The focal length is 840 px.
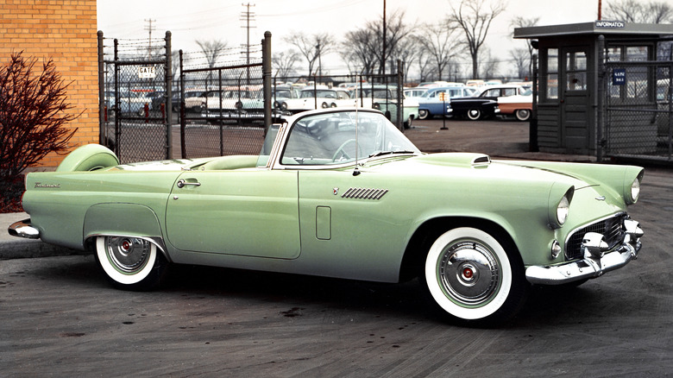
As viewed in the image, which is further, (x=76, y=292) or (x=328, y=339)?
(x=76, y=292)

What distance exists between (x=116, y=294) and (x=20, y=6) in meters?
8.61

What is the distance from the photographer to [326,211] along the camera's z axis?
18.1ft

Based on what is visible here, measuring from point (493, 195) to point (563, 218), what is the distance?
43 cm

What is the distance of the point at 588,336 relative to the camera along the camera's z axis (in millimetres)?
4957

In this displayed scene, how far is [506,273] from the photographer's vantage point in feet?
16.5

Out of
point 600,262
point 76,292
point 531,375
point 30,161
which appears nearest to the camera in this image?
point 531,375

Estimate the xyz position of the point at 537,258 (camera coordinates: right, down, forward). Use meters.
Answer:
(1.16, 0.40, 4.89)

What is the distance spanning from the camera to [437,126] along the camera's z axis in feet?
109

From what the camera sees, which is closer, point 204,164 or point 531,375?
point 531,375

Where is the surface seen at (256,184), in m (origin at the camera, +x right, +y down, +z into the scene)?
(-0.55, -0.03, 5.80)

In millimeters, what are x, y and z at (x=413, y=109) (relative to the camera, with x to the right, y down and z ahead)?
(2920, -3018, 31922)

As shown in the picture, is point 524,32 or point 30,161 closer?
point 30,161

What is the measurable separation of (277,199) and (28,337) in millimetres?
1782

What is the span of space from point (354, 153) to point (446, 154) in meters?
0.66

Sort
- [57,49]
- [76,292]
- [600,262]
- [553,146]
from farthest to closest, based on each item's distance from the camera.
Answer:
[553,146]
[57,49]
[76,292]
[600,262]

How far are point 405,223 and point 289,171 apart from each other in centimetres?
98

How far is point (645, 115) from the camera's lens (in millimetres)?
17062

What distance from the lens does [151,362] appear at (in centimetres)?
456

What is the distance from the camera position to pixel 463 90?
40656 mm

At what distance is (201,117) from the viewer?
596 inches

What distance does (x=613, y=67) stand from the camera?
1623 centimetres

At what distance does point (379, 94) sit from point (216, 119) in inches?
689
